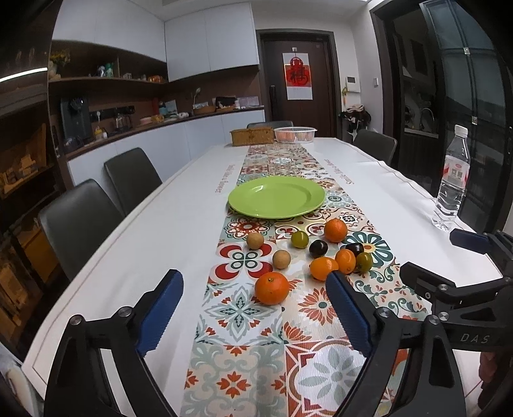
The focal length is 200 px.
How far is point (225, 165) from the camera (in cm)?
78.6
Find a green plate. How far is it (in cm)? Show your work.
Position in the image: (268, 197)
Endpoints: (228, 197), (324, 197)
Size in pixels = 324 - 228 = 96 px
Real size ≈ 21.5 cm
Depth = focal length · real size / size in pixels = 200 · 21.5 / 96 = 44.8 cm
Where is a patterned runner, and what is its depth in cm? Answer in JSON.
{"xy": [287, 359], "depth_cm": 15.7}
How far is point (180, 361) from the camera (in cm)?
15.8
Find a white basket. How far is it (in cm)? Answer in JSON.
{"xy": [285, 135], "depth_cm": 108.1}
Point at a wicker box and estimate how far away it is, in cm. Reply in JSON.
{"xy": [255, 135], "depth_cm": 110.7}
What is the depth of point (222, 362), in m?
0.160
